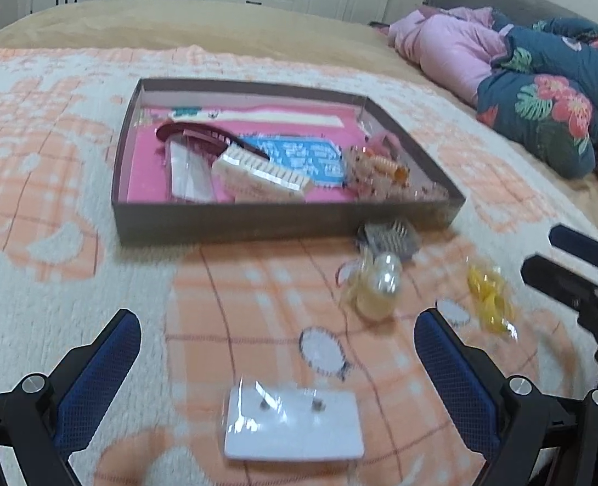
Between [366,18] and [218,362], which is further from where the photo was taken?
[366,18]

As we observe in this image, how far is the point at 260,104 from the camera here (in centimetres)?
39.7

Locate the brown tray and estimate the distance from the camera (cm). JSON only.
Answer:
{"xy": [276, 229], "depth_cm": 24.2}

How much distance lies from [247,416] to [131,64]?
53.0 centimetres

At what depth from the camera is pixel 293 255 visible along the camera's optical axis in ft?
0.806

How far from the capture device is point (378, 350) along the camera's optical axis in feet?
0.656

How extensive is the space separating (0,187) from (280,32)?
36.96 inches

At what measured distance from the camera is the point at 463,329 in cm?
22.3

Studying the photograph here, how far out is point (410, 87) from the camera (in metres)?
0.718

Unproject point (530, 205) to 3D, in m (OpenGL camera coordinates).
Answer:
(0.352, 0.050, -0.422)

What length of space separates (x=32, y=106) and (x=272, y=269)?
0.370 meters

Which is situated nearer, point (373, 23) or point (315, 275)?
point (315, 275)

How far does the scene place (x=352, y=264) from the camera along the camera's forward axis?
25.4 cm

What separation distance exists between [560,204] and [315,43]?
2.535 ft

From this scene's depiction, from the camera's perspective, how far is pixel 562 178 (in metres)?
0.606

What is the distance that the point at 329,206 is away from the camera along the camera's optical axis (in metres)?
0.240

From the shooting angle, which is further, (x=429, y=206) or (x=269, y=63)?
(x=269, y=63)

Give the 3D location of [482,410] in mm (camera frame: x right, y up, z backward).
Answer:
(45, -41, -67)

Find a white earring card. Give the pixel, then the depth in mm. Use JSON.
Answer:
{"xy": [292, 426], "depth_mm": 144}
